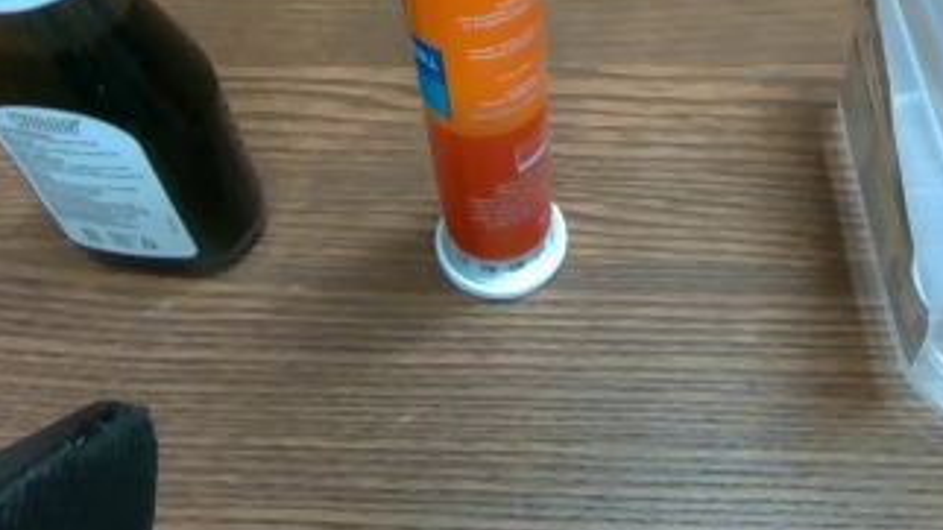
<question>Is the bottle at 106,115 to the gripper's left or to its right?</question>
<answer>With the gripper as reference, the bottle at 106,115 sits to the left.</answer>
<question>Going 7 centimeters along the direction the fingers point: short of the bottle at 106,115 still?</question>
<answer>yes</answer>
